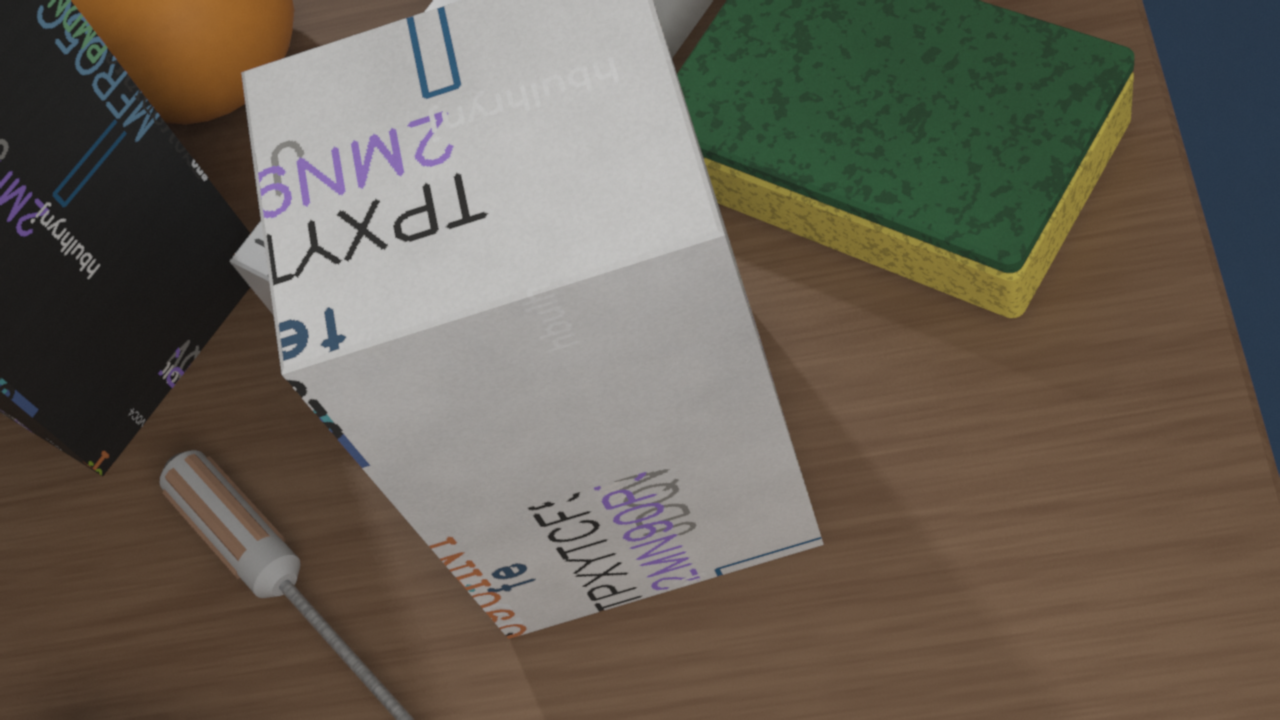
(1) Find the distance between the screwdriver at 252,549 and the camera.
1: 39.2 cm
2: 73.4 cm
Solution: 1
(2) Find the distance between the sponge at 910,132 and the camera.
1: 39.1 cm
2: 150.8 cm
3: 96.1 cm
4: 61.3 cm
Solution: 1
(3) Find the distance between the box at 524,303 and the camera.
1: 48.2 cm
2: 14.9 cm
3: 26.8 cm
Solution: 3
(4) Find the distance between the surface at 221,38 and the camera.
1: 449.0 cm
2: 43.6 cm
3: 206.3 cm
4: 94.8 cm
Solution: 2
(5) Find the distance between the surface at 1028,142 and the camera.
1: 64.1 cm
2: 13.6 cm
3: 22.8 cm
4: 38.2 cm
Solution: 4
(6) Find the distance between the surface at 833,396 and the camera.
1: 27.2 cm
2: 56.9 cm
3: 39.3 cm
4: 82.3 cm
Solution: 3
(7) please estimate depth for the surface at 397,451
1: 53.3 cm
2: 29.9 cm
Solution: 2
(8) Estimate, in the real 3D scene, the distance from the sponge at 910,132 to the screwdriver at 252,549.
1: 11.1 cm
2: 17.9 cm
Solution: 2
